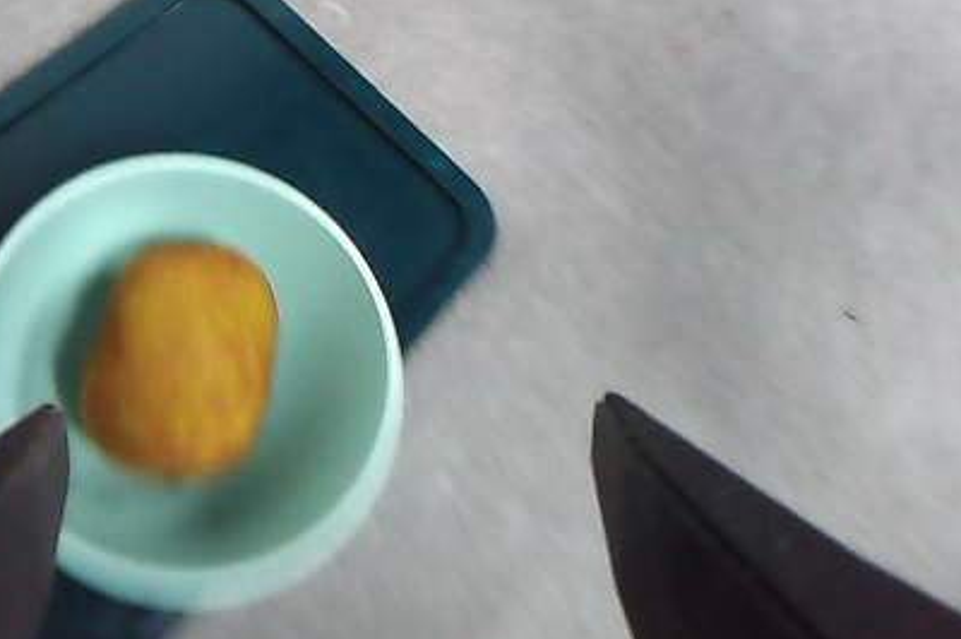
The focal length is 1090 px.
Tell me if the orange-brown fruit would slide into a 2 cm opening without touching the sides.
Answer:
No.
